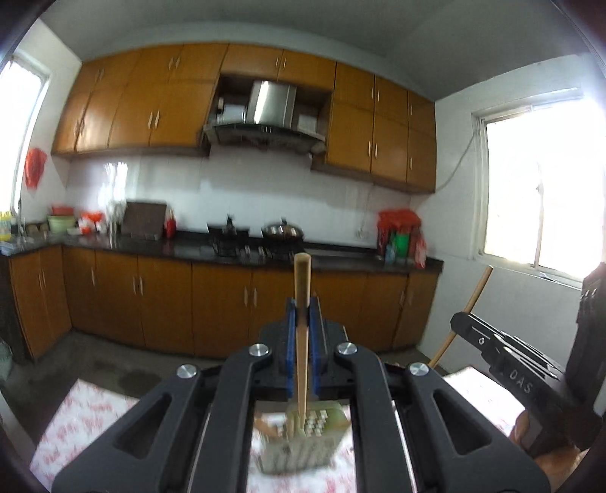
Can the camera see the slim wooden chopstick right now? Write 1 for yes and 0 for no.

1

Estimate, in the real 3D scene, the distance from the point at (458, 292) to the point at (486, 151). Reply in plain English.

The Euclidean distance from the point at (458, 292) to the point at (486, 151) measures 1.21 meters.

Which is closer: the point at (210, 250), the point at (380, 177)? Reply in plain English.

When the point at (210, 250) and the point at (380, 177) are compared by distance to the camera, the closer is the point at (210, 250).

